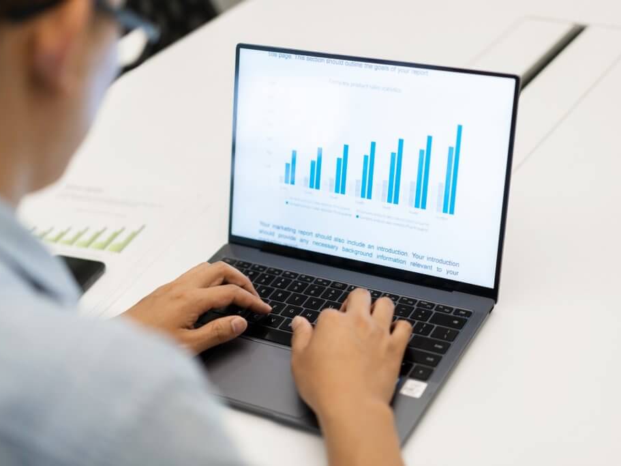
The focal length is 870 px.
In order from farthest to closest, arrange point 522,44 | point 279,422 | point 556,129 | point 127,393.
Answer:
point 522,44 → point 556,129 → point 279,422 → point 127,393

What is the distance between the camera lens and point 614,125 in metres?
1.47

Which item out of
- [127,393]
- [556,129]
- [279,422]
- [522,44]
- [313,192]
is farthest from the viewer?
[522,44]

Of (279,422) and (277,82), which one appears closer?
(279,422)

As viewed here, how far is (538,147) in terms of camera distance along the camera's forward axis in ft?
4.72

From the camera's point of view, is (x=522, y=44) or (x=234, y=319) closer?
(x=234, y=319)

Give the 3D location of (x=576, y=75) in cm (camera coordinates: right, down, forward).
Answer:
(51, -30, 166)

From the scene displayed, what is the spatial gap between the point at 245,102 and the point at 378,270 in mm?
286

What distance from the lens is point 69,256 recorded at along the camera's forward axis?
1239mm

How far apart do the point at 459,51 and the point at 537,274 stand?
783 millimetres

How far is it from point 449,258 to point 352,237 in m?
0.13

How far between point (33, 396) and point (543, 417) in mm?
571

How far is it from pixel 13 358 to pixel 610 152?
1.13 metres

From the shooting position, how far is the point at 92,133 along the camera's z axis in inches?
62.2

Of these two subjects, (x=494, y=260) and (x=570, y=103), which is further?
(x=570, y=103)

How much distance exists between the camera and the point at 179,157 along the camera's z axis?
1.50 m

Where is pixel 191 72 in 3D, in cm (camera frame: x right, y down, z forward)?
(-25, -33, 181)

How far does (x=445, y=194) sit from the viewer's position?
105cm

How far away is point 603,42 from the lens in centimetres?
178

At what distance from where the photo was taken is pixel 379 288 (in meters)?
1.09

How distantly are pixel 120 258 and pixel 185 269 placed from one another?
0.10 metres

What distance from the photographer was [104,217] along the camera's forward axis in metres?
1.33

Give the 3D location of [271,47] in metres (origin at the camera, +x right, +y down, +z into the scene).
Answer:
(-0.05, -0.24, 1.12)
